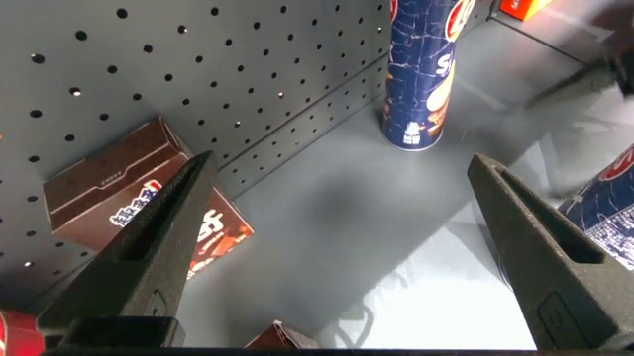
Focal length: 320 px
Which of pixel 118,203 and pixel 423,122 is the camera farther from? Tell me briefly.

That's pixel 423,122.

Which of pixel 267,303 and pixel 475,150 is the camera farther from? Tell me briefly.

That's pixel 475,150.

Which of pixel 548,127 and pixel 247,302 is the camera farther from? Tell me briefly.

That's pixel 548,127.

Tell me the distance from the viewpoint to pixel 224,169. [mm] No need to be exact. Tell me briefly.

About 327 millimeters from the camera.

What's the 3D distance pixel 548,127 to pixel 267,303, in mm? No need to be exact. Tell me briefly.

Close to 353 millimeters.

